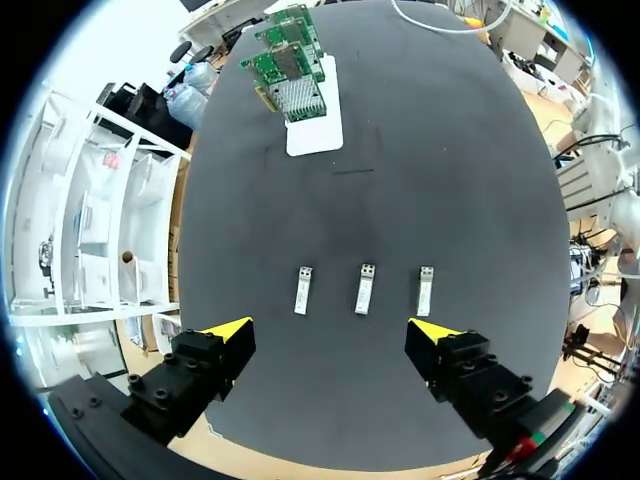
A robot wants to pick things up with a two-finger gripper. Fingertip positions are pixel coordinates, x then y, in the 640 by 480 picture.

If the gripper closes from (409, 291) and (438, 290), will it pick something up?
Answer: Yes

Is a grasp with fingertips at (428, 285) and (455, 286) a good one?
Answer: No

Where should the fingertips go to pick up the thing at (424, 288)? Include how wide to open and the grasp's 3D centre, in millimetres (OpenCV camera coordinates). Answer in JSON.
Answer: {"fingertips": [[409, 290], [437, 291]], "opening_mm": 35, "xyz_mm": [108, 53, 220]}

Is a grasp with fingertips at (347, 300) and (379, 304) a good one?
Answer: Yes

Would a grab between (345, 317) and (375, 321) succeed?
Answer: No

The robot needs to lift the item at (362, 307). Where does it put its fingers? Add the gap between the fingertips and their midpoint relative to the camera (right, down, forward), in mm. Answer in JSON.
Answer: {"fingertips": [[350, 287], [381, 291]], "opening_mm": 36, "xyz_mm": [41, 52, 235]}

